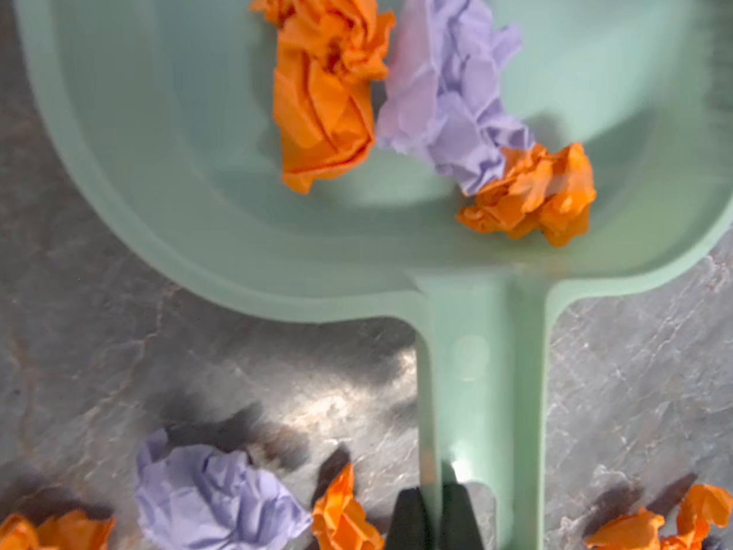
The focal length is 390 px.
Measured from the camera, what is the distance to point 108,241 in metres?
0.10

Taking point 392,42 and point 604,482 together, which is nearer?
point 392,42

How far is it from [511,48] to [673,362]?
0.402 feet

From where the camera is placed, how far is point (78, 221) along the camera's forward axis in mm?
95

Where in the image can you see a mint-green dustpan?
(194, 196)

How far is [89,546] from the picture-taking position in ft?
0.36

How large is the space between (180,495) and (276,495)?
2.3 centimetres

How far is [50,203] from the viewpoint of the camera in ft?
0.31

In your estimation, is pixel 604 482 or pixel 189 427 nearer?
pixel 189 427

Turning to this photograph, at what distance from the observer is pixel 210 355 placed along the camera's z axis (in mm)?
108

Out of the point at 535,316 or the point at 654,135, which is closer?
the point at 535,316

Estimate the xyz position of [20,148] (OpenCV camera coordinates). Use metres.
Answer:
(-0.067, -0.023, 0.090)

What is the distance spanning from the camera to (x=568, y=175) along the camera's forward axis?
9.0 centimetres

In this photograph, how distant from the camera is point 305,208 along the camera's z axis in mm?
100

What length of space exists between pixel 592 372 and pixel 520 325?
67 millimetres

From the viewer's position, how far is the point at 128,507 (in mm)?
119

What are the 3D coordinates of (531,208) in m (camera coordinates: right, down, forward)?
(0.040, -0.015, 0.092)

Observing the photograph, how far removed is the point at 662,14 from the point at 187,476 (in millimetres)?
162
